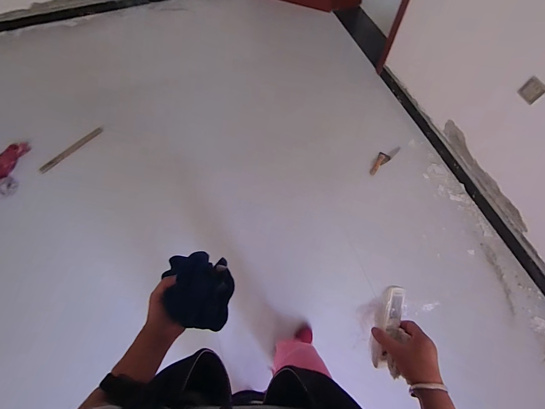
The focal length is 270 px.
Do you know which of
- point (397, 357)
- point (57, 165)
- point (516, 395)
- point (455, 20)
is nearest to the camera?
point (397, 357)

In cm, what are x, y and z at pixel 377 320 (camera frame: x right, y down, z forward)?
(20.5, 22.5, 53.2)

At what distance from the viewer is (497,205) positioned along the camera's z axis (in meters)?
1.530

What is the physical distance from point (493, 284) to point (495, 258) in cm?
15.8

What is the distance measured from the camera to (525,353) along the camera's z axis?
1.363 metres

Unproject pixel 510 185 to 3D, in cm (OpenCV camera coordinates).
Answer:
(127.5, -10.0, 146.9)

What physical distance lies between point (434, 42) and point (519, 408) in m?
2.065

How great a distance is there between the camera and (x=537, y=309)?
1.382 meters

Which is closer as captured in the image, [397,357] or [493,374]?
[397,357]

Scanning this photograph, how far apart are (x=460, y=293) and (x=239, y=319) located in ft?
4.095

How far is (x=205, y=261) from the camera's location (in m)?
0.498

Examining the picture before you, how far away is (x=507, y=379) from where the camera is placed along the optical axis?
140.9 cm

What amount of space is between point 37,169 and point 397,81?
255.4cm

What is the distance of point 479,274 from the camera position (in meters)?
1.497

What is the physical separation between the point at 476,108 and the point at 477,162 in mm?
312

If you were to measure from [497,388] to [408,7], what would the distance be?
224.1cm

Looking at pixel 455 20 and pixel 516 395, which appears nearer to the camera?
pixel 516 395

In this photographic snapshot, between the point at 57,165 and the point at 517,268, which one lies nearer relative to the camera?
the point at 517,268

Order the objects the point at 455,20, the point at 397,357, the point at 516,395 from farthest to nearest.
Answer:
the point at 455,20, the point at 516,395, the point at 397,357

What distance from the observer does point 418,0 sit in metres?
1.669

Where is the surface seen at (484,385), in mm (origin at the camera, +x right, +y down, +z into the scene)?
(1132, 969, 1465)

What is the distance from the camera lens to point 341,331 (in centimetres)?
138.1

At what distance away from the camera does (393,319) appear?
0.525 meters
